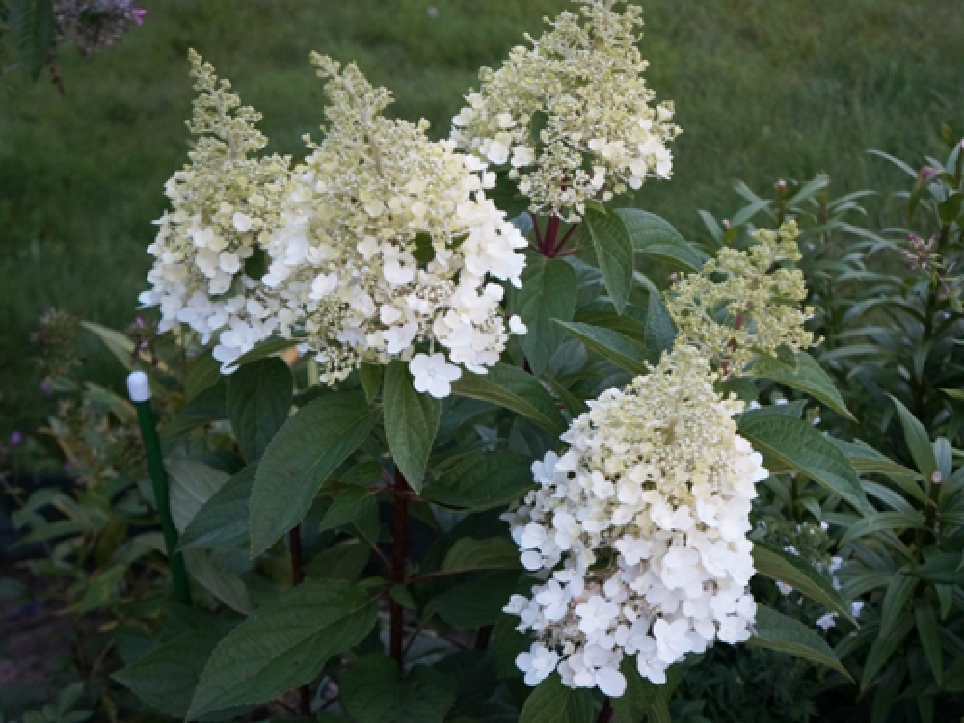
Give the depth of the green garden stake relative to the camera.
About 124.2 cm.
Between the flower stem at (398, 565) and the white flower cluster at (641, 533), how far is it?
About 26.2 cm.
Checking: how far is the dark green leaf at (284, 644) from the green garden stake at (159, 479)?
About 25.3 cm.
